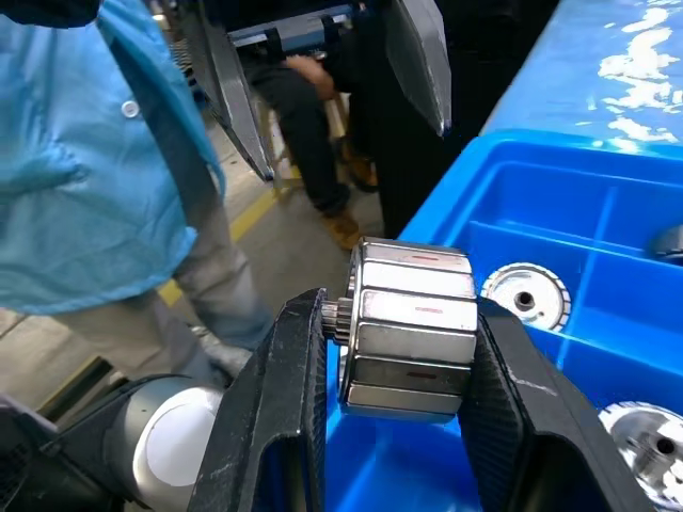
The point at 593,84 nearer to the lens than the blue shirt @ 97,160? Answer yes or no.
Yes.

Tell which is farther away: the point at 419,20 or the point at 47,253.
point at 47,253

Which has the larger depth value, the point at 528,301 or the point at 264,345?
point at 528,301

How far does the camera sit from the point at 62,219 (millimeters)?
496

